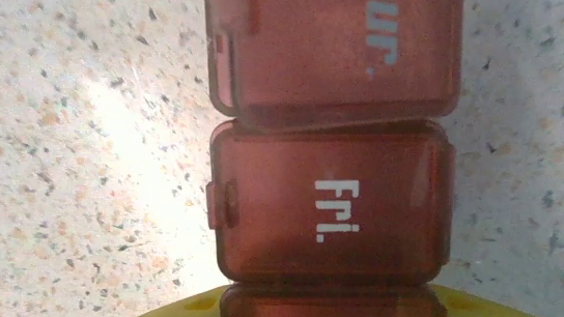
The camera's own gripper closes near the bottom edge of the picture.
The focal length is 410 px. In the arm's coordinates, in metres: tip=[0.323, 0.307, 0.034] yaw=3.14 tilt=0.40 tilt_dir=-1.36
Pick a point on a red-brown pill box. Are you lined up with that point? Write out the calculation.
Red-brown pill box: pixel (332, 215)
Where the gripper would land: (333, 307)
Gap right in the image ≈ 0.002 m
Gap up in the image ≈ 0.026 m
Image right, in the arm's axes = (cos(yaw), sin(yaw)) = (cos(3.14), sin(3.14)) = (-1.000, 0.002)
Image up, in the arm's axes = (-sin(yaw), cos(yaw)) = (-0.002, -1.000)
Move = gap right × image right + gap up × image up = 0.002 × (-1.000, 0.002) + 0.026 × (-0.002, -1.000) = (-0.002, -0.026) m
New position = tip + move = (0.323, 0.307) + (-0.002, -0.026) = (0.321, 0.281) m
Length of the move = √((-0.002)² + (-0.026)²) = 0.026 m
Lined up (within 0.02 m)? 0.026 ≥ 0.02, so no
